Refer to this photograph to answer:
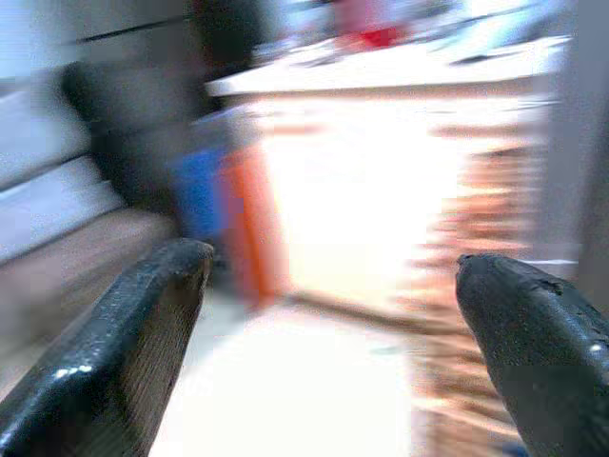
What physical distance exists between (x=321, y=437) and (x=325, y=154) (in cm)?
66.2

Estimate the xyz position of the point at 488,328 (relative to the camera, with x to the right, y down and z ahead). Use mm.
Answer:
(41, 24, 87)

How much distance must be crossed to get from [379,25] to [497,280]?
1.15 meters

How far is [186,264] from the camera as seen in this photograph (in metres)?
0.08

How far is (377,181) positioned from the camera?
3.003ft

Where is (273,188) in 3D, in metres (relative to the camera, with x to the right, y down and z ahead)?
(-0.087, -0.099, 1.062)

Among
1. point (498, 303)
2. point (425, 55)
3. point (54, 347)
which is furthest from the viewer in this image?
point (425, 55)

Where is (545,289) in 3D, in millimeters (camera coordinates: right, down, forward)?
(46, 13, 73)

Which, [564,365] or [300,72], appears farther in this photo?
[300,72]

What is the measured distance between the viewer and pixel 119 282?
0.07m

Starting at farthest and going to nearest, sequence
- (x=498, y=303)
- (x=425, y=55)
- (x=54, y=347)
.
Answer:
(x=425, y=55) → (x=498, y=303) → (x=54, y=347)

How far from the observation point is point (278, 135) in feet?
3.18

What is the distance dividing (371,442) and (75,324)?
944 millimetres

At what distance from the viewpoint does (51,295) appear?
3.188 ft

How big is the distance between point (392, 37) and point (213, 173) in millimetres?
601

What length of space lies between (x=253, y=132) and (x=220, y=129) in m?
0.10

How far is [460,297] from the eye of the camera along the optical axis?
102 millimetres

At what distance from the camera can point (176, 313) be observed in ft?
0.26

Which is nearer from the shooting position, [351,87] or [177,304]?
[177,304]

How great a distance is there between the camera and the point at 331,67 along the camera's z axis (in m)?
0.89

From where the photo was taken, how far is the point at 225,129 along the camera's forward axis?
102.5 cm

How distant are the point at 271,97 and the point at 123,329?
92.4 cm

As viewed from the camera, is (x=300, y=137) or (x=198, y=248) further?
(x=300, y=137)
